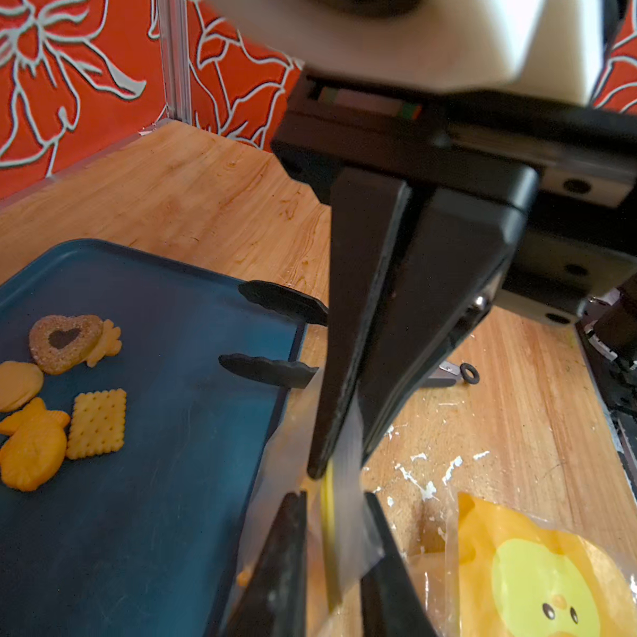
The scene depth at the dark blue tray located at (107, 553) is twenty-one centimetres.
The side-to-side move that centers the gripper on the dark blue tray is fourteen centimetres left.
